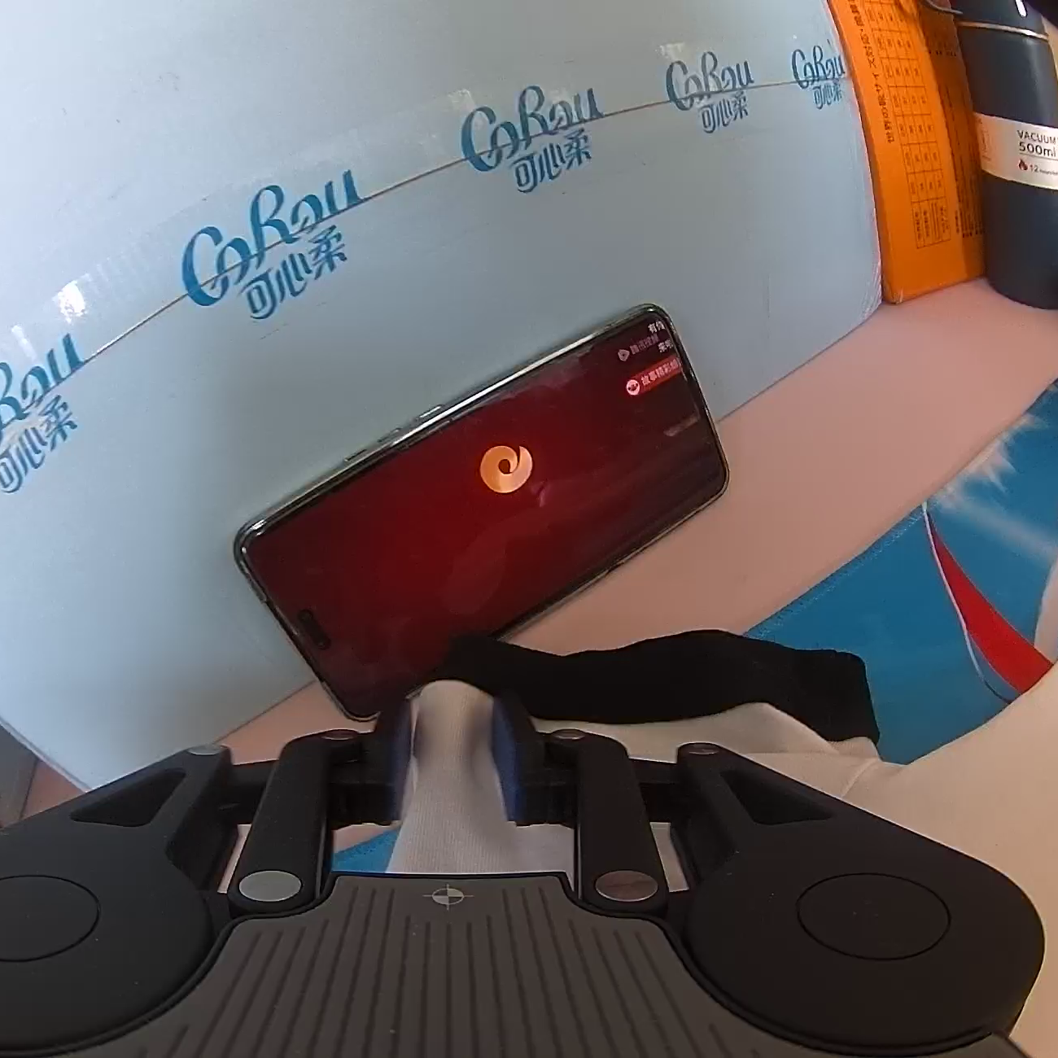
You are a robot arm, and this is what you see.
To get to the dark garment @ (690, 674) in this view, which way must the phone slide, left or right?
A: left B: right
Answer: B
Compared with 40 mm, is the phone wider?
A: Yes B: No
Answer: A
To land on the phone, should the dark garment @ (690, 674) move up or down on screen?
A: up B: down
Answer: A
